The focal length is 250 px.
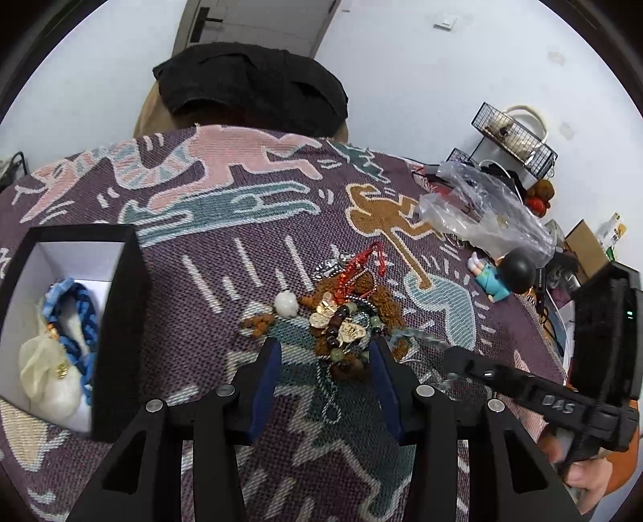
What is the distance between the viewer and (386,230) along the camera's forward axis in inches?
11.66

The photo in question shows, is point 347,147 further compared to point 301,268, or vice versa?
point 347,147

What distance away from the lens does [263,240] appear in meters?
0.216

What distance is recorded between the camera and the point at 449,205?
361 mm

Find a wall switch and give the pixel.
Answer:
(446,21)

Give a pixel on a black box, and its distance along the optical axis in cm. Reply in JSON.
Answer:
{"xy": [120, 304], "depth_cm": 9.3}

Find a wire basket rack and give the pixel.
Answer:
(518,138)

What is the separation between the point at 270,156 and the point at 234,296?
23.7cm

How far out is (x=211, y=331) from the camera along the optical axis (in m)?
0.150

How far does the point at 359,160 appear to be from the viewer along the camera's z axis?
40.2 centimetres

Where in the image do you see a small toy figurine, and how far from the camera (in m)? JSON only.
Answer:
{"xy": [502, 275], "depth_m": 0.274}

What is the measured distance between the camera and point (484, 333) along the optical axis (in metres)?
0.245

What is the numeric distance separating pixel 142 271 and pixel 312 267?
138 millimetres

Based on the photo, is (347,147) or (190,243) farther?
(347,147)

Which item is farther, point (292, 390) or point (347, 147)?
point (347, 147)

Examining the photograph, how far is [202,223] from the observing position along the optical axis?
20.3cm

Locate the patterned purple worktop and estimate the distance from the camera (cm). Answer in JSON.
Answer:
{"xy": [225, 257], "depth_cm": 19.1}

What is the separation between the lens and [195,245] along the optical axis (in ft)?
0.612

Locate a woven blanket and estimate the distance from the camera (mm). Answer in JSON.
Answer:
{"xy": [249, 249], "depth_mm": 204}

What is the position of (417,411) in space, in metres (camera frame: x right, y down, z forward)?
(0.031, 0.044, 0.069)

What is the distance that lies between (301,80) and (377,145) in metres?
0.672

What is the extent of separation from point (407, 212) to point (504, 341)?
0.233 meters

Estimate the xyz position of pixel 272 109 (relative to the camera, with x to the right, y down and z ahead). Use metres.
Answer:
(-0.112, -0.368, 0.438)
